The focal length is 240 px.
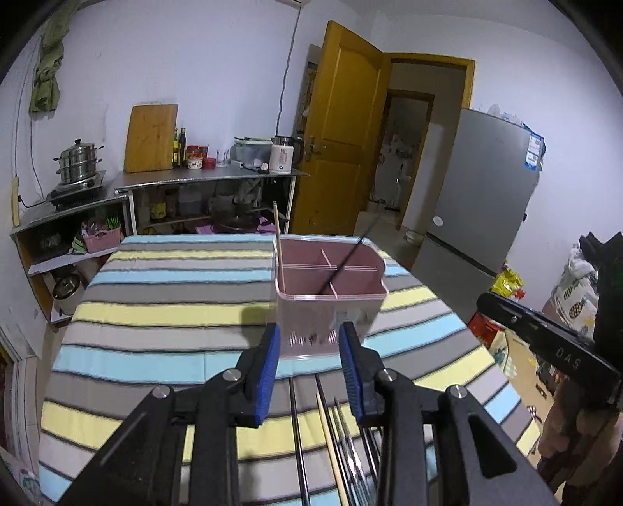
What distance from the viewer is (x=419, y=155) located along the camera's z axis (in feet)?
8.676

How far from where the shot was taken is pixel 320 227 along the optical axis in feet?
6.626

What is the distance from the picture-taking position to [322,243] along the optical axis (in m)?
0.345

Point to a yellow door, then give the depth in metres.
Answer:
(343, 129), 1.620 metres

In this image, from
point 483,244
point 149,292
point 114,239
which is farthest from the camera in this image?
point 483,244

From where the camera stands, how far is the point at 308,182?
1.686m

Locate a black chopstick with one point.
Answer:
[342, 263]

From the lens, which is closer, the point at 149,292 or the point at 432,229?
the point at 149,292

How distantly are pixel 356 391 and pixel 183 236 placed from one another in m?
0.636

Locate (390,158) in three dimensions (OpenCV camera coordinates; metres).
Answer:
(1.403, -1.850, 3.608)

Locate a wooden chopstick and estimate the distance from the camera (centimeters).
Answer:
[279,249], 28.3 centimeters

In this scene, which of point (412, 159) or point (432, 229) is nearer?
point (432, 229)

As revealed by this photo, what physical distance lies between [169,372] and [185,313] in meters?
0.112

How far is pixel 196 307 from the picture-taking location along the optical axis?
359mm

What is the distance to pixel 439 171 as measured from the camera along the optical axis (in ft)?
8.149

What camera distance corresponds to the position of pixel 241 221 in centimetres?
147.1

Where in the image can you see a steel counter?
(202, 173)

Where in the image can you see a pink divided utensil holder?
[331, 308]

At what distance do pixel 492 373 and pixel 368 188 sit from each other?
134.63 inches

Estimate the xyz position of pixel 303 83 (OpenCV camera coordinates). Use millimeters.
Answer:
(-34, -1506, 1533)

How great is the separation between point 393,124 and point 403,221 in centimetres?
169.8

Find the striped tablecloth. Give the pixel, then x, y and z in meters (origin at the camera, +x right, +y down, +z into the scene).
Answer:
(168, 311), at (-0.226, 0.072, 0.335)

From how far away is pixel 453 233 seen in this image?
3.625 ft
